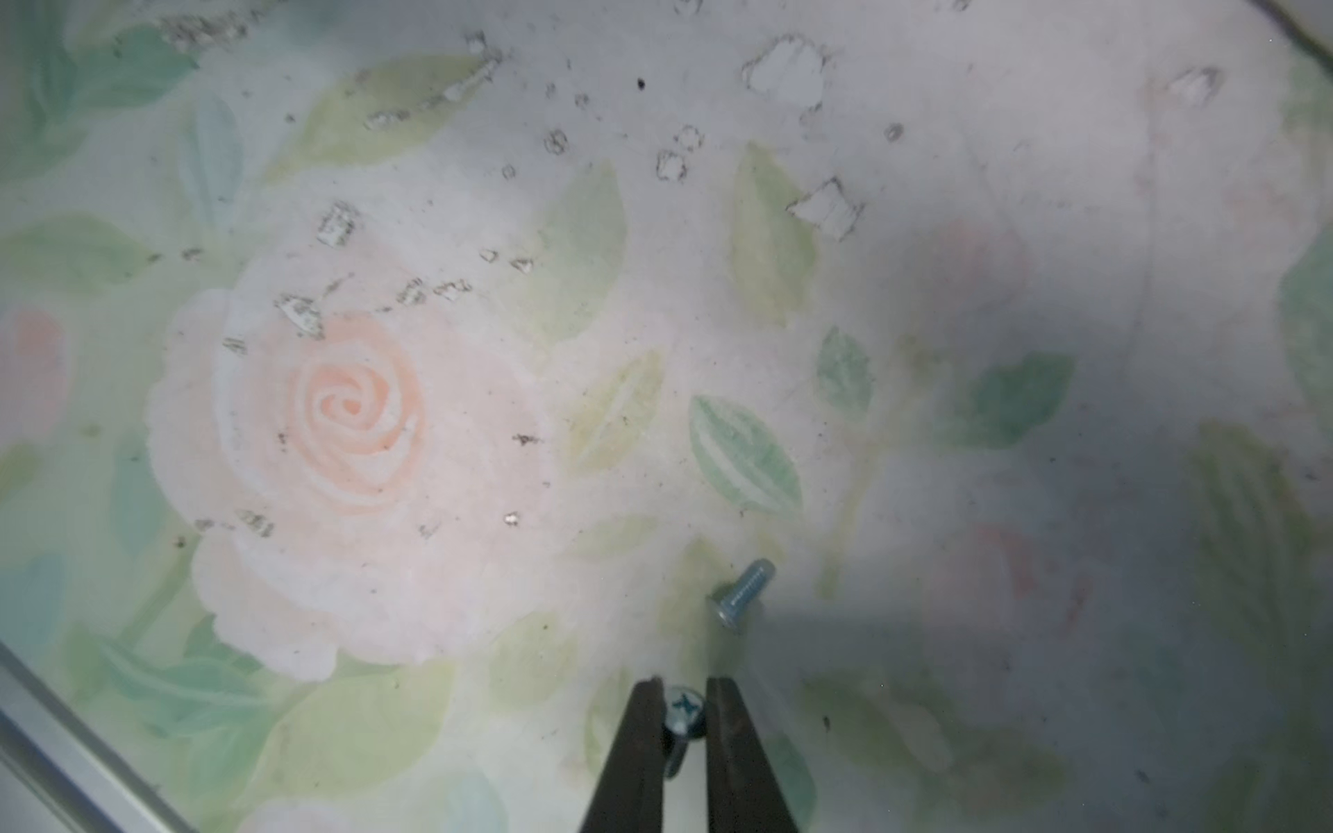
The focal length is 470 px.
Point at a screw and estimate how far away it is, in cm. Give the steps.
Position in the image: (761, 570)
Edge pixels: (718, 618), (775, 569)
Span in the image = sqrt((775 - 718)^2 + (618 - 569)^2) = 75 px
Actual span ≈ 1.9 cm
Distance = focal length * actual span / span in the image = 470 * 1.9 / 75 = 11.9 cm
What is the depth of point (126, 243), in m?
0.130
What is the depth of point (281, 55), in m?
0.130
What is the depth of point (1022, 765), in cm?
11.5
